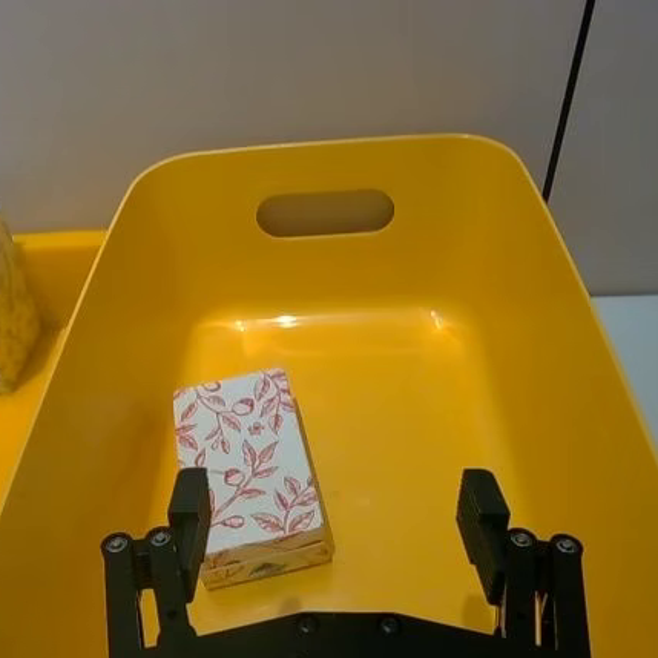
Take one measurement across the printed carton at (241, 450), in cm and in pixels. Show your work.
Physical span ≈ 10.2 cm
Endpoints: (225, 380), (271, 575)
Span in the image = √((271 − 225)² + (575 − 380)²) = 200 px
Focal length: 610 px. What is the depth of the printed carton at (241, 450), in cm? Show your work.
Distance = focal length × physical span / span in the image = 610 × 10.2 / 200 = 31.1 cm
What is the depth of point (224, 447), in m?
0.295
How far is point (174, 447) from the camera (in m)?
0.333
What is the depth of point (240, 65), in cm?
30.2
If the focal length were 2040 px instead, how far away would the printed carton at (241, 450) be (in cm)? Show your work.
Distance = focal length × physical span / span in the image = 2040 × 10.2 / 200 = 104.0 cm
